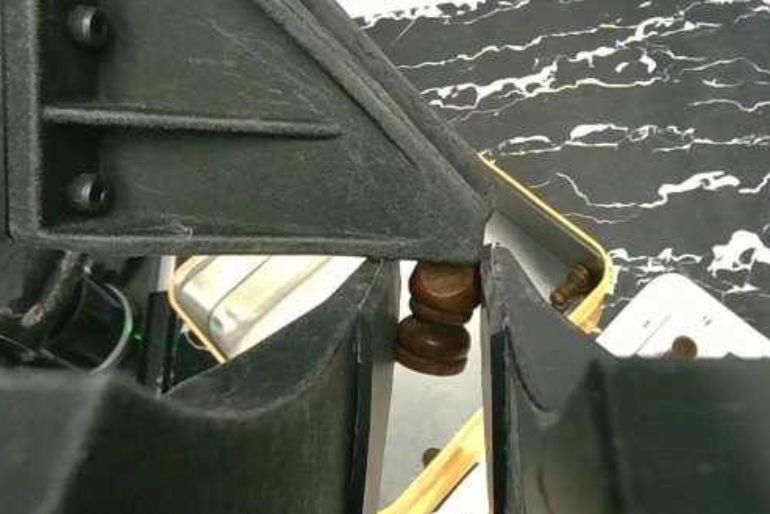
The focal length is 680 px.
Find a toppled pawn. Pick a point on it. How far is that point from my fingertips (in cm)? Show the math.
Where the fingertips would meet: at (437, 262), depth ≈ 14.9 cm
Toppled pawn: at (431, 339), depth ≈ 13.4 cm
Ahead = object depth − fingertip depth = 13.4 − 14.9 = -1.5 cm
Right of the fingertips ≈ 0.0 cm
Down from the fingertips ≈ 1.3 cm
Total distance = √(ahead² + right² + down²) = √((-1.5)² + 0.0² + 1.3²) = 2.0 cm
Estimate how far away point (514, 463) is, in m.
0.07
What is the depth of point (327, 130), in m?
0.12
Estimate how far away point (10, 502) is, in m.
0.03
